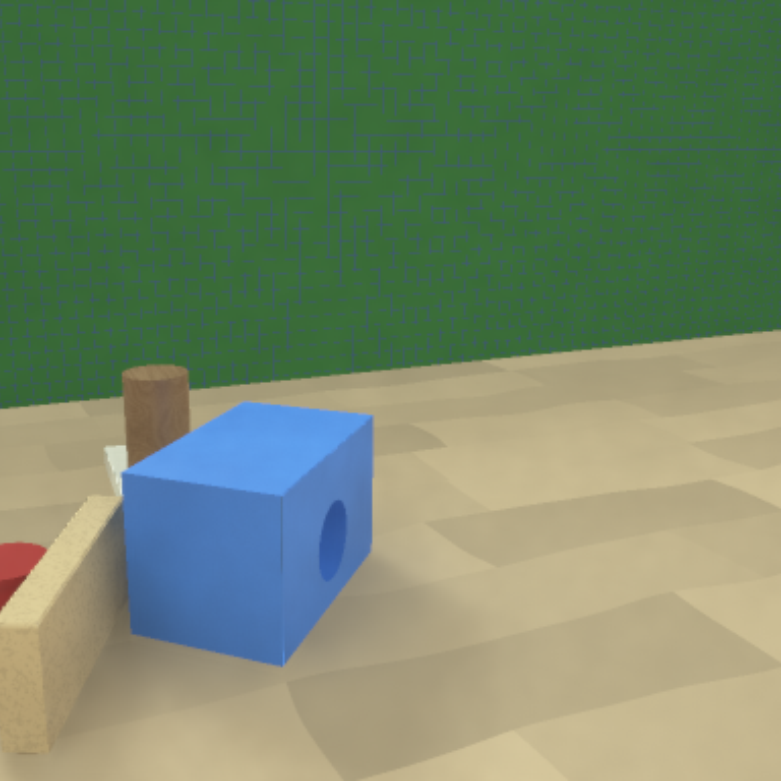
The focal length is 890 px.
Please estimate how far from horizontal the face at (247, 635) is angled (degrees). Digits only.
90
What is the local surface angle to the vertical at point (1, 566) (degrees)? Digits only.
90
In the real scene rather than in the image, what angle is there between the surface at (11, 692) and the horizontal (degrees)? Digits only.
90
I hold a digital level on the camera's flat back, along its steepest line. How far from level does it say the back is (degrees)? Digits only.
75
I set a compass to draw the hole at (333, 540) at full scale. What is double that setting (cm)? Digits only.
3.0
